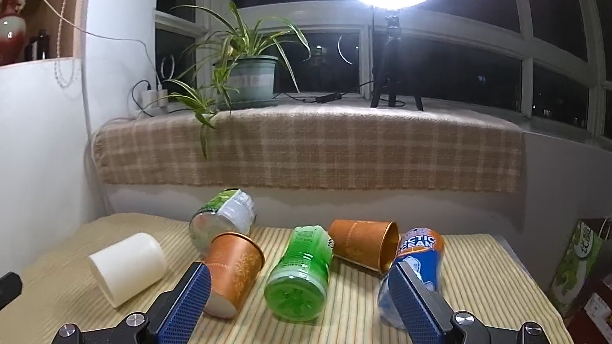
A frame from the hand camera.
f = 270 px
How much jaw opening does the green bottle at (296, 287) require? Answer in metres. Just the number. 0.057
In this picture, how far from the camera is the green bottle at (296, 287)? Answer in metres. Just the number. 0.246
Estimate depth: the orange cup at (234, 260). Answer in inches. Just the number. 10.9
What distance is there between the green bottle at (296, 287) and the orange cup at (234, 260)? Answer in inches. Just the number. 3.0
